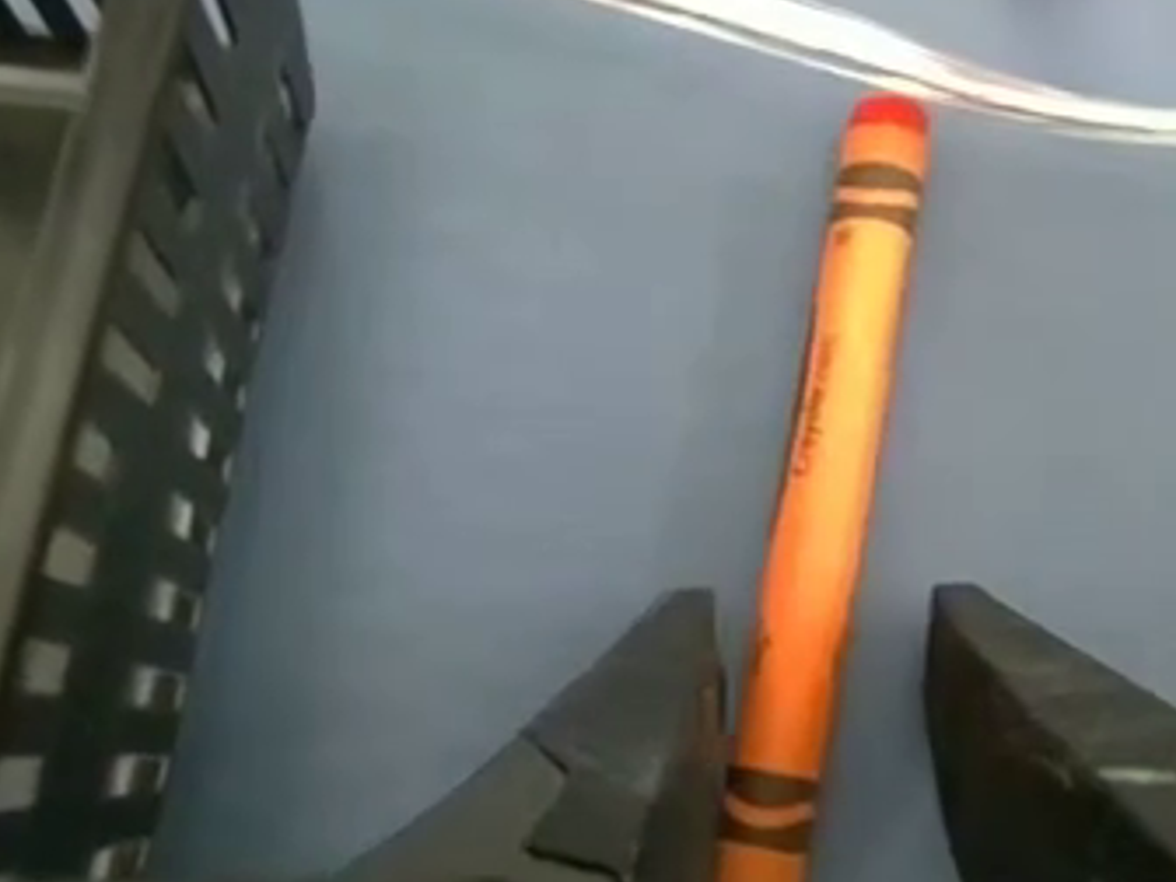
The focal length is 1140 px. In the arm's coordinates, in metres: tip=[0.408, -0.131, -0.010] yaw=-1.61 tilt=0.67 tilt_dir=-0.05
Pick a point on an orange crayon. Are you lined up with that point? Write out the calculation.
Orange crayon: pixel (813, 575)
Spot straight below the gripper: (811, 659)
Error right in the picture ≈ 0.000 m
Error up in the picture ≈ 0.007 m
Picture right, in the arm's axes = (cos(yaw), sin(yaw)) = (cos(-1.61), sin(-1.61)) = (-0.039, -0.999)
Picture up, in the arm's axes = (-sin(yaw), cos(yaw)) = (0.999, -0.039)
Move = error right × picture right + error up × picture up = 0.000 × (-0.039, -0.999) + 0.007 × (0.999, -0.039) = (0.007, 0.000) m
New position = tip + move = (0.408, -0.131) + (0.007, 0.000) = (0.415, -0.131) m
Length of the move = √(0.007² + 0.000²) = 0.007 m
Lined up (within 0.02 m)? 0.007 < 0.02, so yes
